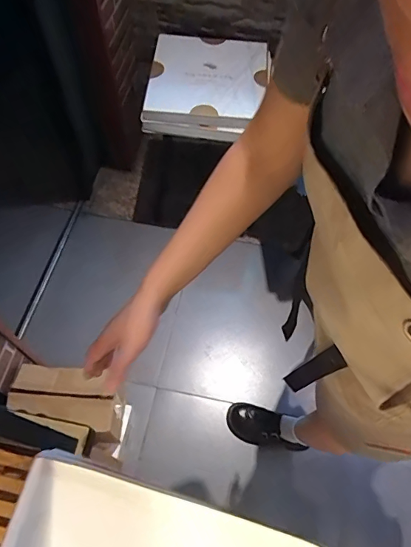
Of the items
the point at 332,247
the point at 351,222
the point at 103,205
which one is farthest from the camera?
the point at 103,205

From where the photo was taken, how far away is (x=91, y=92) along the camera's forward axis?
5.634ft

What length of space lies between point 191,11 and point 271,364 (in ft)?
3.847

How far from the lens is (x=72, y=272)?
5.403 feet

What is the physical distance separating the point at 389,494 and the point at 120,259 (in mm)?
1254

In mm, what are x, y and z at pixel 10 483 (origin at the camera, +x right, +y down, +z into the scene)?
(-303, 326, 678)

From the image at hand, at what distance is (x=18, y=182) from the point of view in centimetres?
180.5

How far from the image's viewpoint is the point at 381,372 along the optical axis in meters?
0.340

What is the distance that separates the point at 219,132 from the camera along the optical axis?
1.273m

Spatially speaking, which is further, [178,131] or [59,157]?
[59,157]

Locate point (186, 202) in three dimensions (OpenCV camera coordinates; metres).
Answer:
(-0.067, -0.254, 1.539)

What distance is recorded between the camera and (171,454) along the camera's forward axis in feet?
4.211

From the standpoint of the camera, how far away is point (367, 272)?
0.298 metres

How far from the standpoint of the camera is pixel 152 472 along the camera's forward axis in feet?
4.093

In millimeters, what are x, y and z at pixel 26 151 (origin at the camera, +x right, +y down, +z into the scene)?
(-727, -495, 1762)

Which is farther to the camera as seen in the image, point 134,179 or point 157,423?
point 134,179

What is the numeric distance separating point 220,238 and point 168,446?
97.1 centimetres

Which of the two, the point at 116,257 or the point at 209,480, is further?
the point at 116,257

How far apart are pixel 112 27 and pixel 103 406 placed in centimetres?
115.7

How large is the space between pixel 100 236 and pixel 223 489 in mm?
1045

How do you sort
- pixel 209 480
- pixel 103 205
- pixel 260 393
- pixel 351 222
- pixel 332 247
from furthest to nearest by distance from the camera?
pixel 103 205 > pixel 260 393 > pixel 209 480 > pixel 332 247 > pixel 351 222

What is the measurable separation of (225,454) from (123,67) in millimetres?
1347

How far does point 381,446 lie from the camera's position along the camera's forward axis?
67.2 cm
